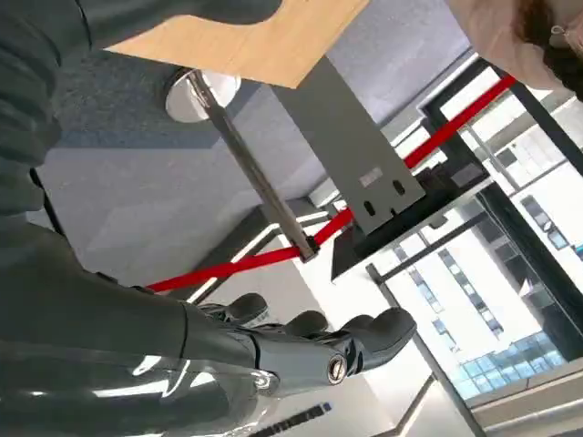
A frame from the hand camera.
* **real distance point [391, 282] to point [259, 217]:** 1.55 m
* **3D dist point [218, 186] to point [376, 287]:** 2.01 m
* **estimated 3D distance, point [432, 260] to point [396, 119]:** 1.36 m
* **depth to point [396, 119]:** 3.34 m
* **depth to point [391, 282]:** 3.96 m
* **depth to point [65, 112]:** 1.46 m
* **camera range to point [376, 287]:** 3.86 m
